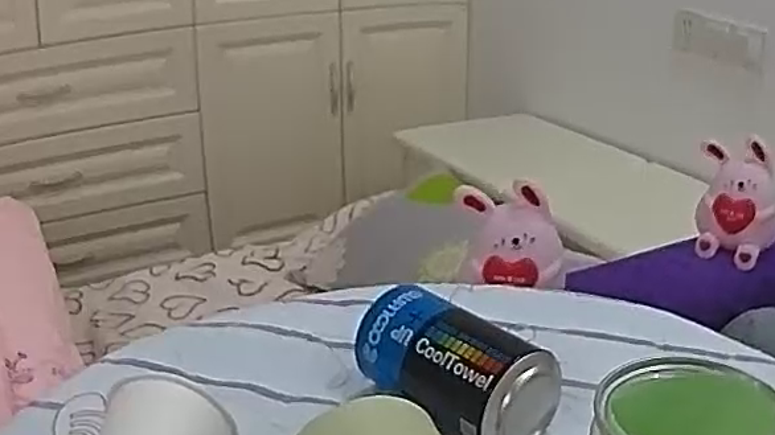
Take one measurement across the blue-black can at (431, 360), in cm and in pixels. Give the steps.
Real size ≈ 12.2 cm
Opposite edges: (361, 324), (549, 421)
Apparent size = √((549 - 361)² + (421 - 324)²) = 212 px
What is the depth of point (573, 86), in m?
1.947
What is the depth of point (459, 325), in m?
0.450
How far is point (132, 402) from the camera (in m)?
0.357
